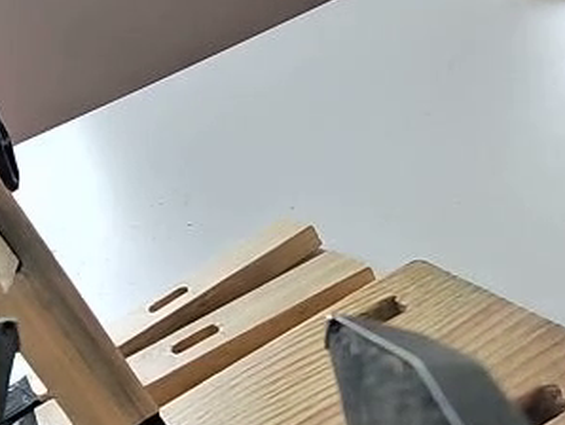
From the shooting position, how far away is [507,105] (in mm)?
482

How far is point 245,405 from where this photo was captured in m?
0.237

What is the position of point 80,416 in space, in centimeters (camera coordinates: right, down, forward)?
(-7.6, 7.7, 20.3)

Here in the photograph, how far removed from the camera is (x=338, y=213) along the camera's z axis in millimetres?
410

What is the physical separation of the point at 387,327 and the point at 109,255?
398 mm

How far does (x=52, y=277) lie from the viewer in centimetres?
19.6

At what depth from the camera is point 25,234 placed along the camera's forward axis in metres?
0.194

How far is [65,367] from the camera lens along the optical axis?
0.198m

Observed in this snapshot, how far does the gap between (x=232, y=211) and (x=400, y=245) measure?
0.153 metres

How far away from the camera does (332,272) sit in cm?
30.1

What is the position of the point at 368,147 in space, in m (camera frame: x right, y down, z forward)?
(0.066, -0.050, 0.486)

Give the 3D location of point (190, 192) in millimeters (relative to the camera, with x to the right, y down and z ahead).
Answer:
(-82, -18, 514)

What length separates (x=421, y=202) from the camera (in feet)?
1.291

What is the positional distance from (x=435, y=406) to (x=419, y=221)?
1.031ft

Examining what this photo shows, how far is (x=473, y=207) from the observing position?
1.228 ft
